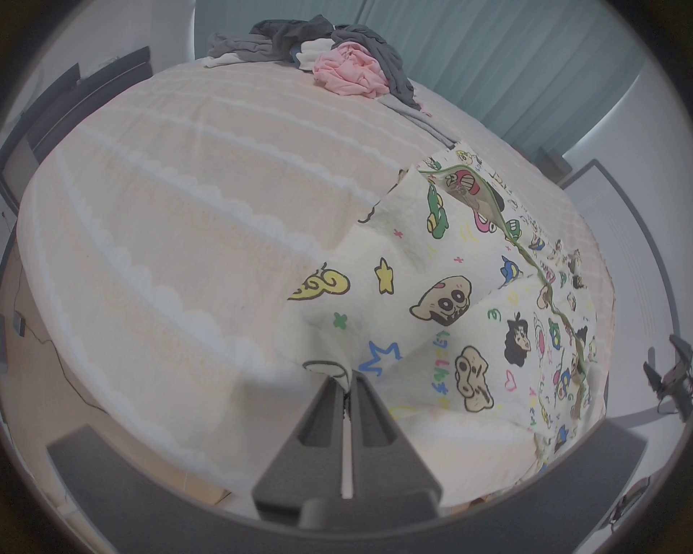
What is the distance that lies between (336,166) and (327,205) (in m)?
0.057

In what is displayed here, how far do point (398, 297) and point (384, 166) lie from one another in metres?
0.153

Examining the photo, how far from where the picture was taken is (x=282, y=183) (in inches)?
5.46

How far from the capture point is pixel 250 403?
0.081 m

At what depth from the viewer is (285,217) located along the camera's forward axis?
5.01 inches

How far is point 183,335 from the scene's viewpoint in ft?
0.267

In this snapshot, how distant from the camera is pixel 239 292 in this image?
99mm

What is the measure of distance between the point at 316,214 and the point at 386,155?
13.8 cm

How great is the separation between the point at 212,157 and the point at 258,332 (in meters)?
0.162

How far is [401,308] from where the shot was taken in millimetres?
113

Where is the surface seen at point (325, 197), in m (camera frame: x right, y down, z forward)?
(-0.017, -0.064, 0.144)

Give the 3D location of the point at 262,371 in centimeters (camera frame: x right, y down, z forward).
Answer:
(-4.5, 5.0, 8.8)

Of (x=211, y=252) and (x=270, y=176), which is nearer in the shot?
(x=211, y=252)

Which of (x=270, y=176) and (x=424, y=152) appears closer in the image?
(x=270, y=176)

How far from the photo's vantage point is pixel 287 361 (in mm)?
92

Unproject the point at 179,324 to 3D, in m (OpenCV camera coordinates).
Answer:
(-0.094, 0.027, 0.082)

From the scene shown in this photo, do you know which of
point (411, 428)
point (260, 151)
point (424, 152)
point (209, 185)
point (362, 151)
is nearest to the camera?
point (411, 428)

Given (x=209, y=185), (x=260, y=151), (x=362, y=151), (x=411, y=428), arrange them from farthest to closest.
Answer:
(x=362, y=151) > (x=260, y=151) > (x=209, y=185) > (x=411, y=428)

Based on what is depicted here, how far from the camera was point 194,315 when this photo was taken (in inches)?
3.42

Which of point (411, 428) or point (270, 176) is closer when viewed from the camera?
point (411, 428)

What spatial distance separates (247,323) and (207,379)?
0.039 metres

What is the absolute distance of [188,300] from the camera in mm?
88
